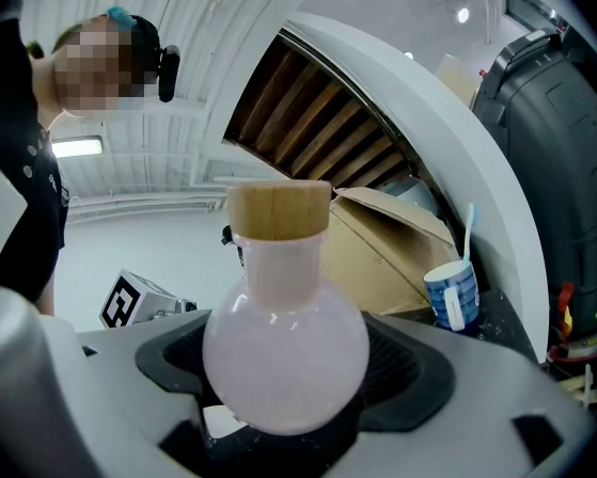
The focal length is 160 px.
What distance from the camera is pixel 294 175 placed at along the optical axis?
2.16m

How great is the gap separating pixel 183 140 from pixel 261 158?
1.04 metres

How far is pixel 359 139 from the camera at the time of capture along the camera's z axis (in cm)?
163.3

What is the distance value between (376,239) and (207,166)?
8.103 feet

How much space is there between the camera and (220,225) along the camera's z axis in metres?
2.65

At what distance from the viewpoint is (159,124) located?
117.4cm

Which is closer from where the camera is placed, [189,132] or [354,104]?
[354,104]

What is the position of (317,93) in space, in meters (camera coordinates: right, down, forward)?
(0.219, -1.522, 1.323)

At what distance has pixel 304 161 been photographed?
1.97m

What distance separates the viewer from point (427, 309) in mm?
274

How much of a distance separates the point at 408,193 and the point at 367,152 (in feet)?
3.37

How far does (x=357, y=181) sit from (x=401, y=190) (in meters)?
1.23

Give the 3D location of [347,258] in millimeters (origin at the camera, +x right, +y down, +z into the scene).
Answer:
(119, 48, 383)

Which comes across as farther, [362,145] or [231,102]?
[362,145]

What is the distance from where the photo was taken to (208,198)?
233.7 cm

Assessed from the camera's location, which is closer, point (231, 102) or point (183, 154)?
point (231, 102)

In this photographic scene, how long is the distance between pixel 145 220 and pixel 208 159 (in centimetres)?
138.6

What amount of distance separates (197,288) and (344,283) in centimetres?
232.6

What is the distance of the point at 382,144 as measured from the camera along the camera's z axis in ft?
5.42

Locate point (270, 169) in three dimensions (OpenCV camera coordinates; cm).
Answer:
(-49.0, -124.8, 269.3)

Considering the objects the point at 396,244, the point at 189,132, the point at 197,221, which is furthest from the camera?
the point at 197,221

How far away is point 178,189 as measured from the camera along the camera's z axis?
86.71 inches

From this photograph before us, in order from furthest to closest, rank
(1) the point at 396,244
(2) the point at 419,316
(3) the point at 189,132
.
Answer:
(3) the point at 189,132 → (1) the point at 396,244 → (2) the point at 419,316
